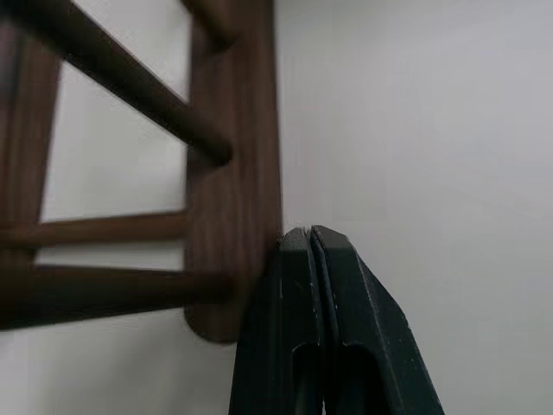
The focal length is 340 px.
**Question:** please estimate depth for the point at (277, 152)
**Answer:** 11.7 cm

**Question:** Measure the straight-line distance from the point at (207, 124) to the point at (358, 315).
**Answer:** 6.3 cm

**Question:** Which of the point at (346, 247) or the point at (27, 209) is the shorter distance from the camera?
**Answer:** The point at (346, 247)

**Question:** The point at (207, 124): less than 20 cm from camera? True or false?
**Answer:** True

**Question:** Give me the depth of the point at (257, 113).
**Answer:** 10.7 cm

